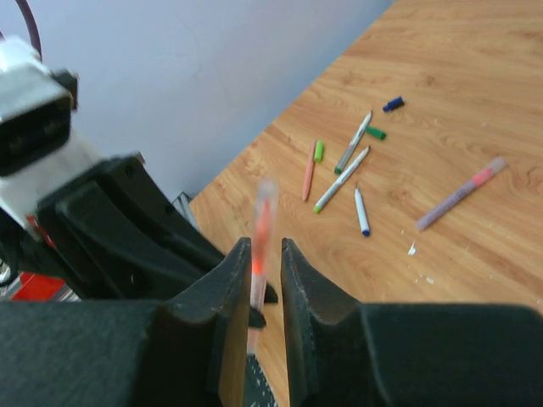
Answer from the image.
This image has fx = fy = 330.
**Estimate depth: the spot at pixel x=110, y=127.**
687 millimetres

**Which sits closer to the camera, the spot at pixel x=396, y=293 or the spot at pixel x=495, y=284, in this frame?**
The spot at pixel x=495, y=284

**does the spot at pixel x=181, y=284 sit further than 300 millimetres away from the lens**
No

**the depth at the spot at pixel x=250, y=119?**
800 millimetres

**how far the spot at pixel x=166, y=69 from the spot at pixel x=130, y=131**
152 millimetres

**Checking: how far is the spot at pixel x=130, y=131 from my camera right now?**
705 millimetres

